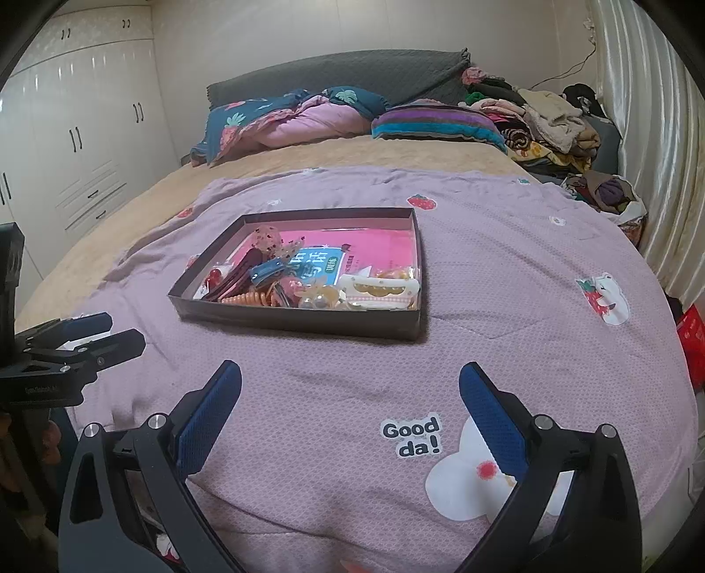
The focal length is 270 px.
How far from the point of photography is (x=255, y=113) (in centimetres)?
111.4

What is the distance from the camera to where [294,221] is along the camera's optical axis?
0.45 meters

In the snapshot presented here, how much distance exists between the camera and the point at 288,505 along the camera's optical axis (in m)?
0.15

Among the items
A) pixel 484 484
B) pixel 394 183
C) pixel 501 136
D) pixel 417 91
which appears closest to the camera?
pixel 484 484

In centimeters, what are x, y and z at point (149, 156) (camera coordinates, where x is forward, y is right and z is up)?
(189.9, -200.3, 133.0)

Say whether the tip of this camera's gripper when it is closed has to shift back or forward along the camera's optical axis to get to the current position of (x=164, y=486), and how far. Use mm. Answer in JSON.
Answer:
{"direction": "back", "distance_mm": 90}

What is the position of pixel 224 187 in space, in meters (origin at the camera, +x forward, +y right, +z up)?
(0.694, -0.369, 0.299)

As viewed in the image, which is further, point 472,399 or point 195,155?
point 195,155

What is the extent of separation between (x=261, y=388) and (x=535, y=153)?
1760 millimetres

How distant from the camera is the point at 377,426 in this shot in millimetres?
196

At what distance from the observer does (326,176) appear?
656mm

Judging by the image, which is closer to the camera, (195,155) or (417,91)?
(195,155)

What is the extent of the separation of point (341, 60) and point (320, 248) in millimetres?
2038

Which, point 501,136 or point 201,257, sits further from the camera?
point 501,136

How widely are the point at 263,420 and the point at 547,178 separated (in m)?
1.79

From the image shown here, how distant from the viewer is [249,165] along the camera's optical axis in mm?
1033

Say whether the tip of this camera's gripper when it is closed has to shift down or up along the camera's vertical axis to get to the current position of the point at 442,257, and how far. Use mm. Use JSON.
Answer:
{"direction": "up", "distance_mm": 80}

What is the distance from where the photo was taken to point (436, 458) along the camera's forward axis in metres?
0.17

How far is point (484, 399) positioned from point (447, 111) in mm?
1313

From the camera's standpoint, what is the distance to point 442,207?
1.520 feet

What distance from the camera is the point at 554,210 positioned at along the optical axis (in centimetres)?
43.2

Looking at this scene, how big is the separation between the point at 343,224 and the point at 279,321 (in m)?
0.23

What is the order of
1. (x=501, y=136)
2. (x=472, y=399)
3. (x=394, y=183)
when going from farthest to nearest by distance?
1. (x=501, y=136)
2. (x=394, y=183)
3. (x=472, y=399)

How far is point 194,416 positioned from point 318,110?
1.46 metres

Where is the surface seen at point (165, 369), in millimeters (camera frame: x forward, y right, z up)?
(250, -213, -92)

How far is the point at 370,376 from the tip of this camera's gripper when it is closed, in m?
0.11

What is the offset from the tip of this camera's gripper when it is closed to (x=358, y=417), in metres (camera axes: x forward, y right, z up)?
(0.074, 0.006, -0.067)
